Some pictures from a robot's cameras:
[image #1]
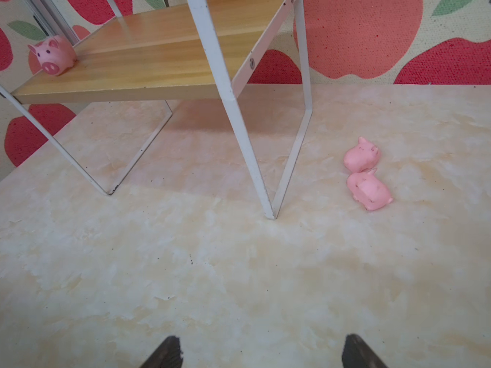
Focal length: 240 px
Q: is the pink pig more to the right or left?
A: Left
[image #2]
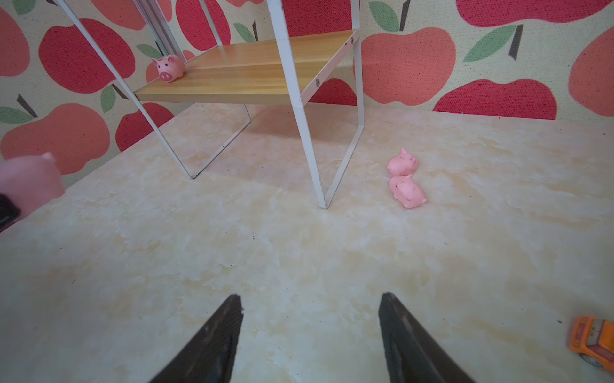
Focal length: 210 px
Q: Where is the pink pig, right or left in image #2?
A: Left
